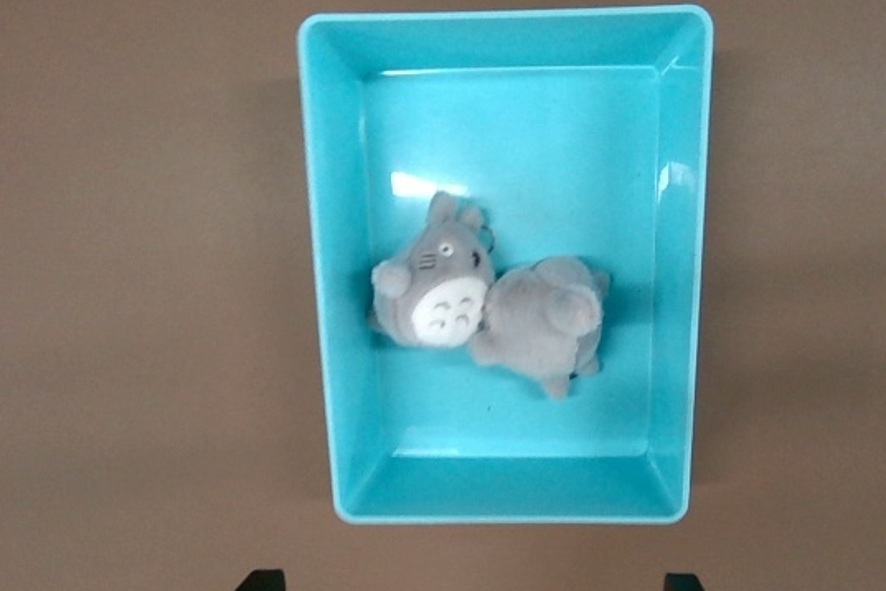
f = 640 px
How wide must the gripper open to fit around the container at (330,327) (millimeters)?
243 millimetres

I'd like the distance from the camera to the faced plush at (429,288). (Unit: millimeters)
426 millimetres

distance the faced plush at (429,288) and the container at (330,327)
(Unit: millimeters)
70 millimetres

